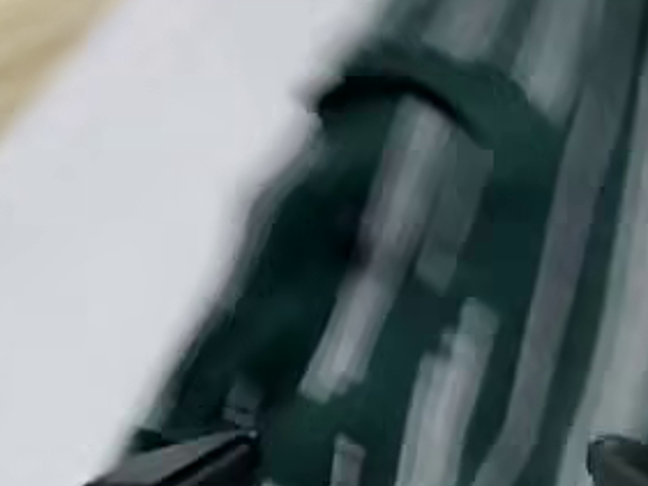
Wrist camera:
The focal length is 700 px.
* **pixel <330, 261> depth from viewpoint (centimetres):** 19.7
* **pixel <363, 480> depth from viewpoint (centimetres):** 14.0
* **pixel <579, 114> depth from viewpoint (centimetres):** 18.7
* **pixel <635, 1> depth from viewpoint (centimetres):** 20.9
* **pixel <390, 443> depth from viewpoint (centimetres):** 14.3
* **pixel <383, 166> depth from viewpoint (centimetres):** 21.4
